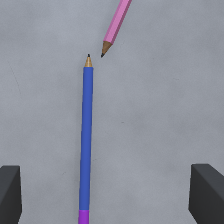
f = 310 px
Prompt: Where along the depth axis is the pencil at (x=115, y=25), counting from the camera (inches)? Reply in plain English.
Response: Along the camera's viewing axis, the pencil at (x=115, y=25) is 10.2 in out.

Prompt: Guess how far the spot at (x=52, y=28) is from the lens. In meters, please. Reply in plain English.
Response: From the lens, the spot at (x=52, y=28) is about 0.261 m away.

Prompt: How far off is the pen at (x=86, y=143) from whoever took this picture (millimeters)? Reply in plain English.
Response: The pen at (x=86, y=143) has a depth from the camera of 248 mm.

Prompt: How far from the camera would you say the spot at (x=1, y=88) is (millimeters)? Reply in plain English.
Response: The camera is separated from the spot at (x=1, y=88) by 253 mm.

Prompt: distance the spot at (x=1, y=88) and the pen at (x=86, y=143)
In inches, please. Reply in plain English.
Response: Taking depth into account, the spot at (x=1, y=88) and the pen at (x=86, y=143) are 3.2 in apart.

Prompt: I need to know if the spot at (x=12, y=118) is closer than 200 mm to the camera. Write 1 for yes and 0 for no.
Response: 0

